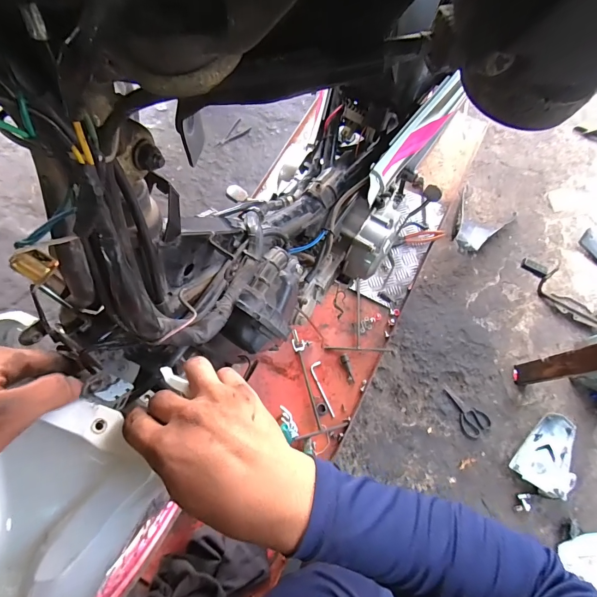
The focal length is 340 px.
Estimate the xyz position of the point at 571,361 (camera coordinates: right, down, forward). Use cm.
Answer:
(81.6, 18.8, 102.9)

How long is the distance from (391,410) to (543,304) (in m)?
0.778

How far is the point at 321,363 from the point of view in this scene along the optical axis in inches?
38.90

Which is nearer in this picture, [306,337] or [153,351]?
[153,351]

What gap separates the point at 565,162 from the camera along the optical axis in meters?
1.641

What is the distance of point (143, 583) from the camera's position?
824 millimetres

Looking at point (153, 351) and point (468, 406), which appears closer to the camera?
point (153, 351)

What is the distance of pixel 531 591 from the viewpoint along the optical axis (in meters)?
0.242

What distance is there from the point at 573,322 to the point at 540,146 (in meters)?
0.886

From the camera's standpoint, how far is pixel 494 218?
157.1cm

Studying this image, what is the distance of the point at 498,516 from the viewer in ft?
3.918

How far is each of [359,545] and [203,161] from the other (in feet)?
6.102

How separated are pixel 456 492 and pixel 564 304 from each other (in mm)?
869

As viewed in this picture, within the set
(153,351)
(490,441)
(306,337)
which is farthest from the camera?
(490,441)

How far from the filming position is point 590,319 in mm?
1398

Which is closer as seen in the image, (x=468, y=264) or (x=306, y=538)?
(x=306, y=538)

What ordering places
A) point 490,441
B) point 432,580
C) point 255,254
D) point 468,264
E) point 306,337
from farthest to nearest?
point 468,264 → point 490,441 → point 306,337 → point 255,254 → point 432,580

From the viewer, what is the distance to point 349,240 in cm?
69.3

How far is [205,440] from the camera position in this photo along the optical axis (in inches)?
8.78

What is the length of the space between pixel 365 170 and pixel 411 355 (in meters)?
0.968

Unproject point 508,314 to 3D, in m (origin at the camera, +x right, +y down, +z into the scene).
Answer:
(0.859, 0.067, 1.408)

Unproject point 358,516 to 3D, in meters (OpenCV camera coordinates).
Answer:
(0.039, 0.142, 0.225)

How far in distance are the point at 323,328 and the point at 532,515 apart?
1017mm
